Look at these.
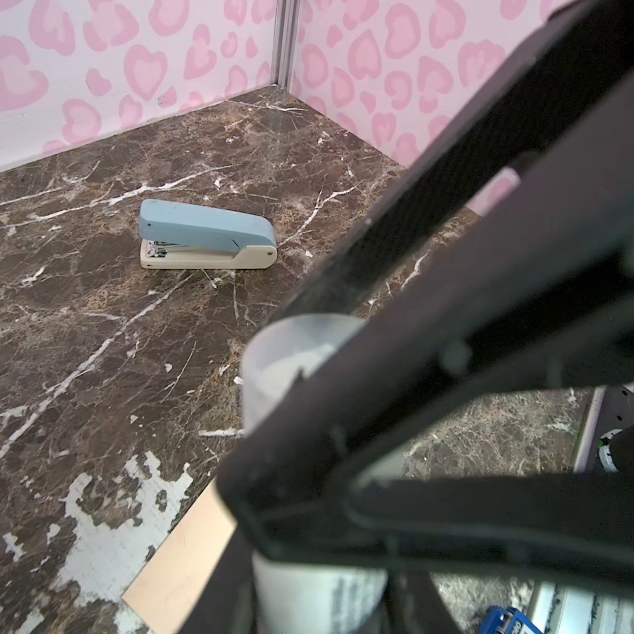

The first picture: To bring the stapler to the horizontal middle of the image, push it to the right.
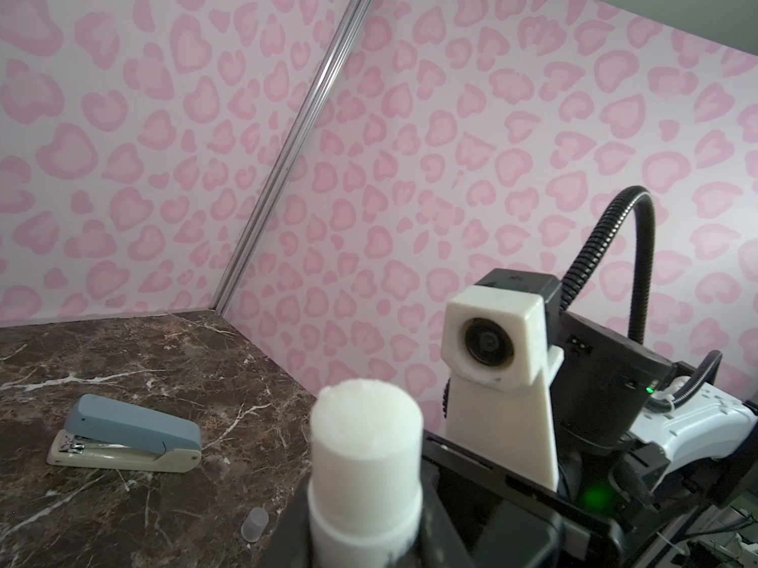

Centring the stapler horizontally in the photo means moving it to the right.
